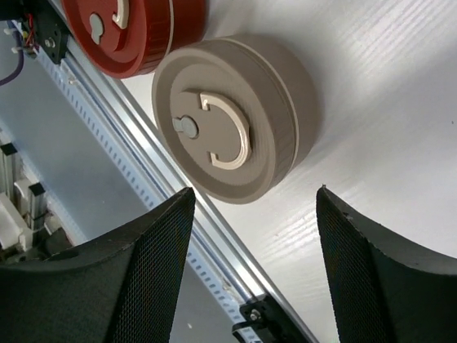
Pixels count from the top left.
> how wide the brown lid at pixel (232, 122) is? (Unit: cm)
Best guess: 12 centimeters.
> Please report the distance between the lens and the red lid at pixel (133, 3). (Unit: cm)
Close to 22 centimeters.
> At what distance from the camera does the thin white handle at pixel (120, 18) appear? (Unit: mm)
231 millimeters.
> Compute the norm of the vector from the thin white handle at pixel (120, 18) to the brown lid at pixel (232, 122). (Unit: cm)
I'd say 12 centimeters.
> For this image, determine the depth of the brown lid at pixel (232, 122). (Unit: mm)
202 millimeters from the camera.
